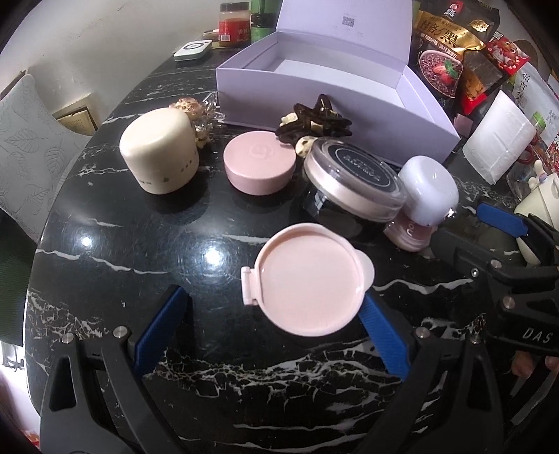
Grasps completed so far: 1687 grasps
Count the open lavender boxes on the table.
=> There is one open lavender box.
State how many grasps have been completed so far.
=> 1687 grasps
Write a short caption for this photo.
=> A gripper with blue-tipped fingers reaches toward a round pink item on a dark marbled table.
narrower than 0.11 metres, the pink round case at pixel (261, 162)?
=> yes
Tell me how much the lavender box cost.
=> The photo doesn't show what the box cost, so I can't tell.
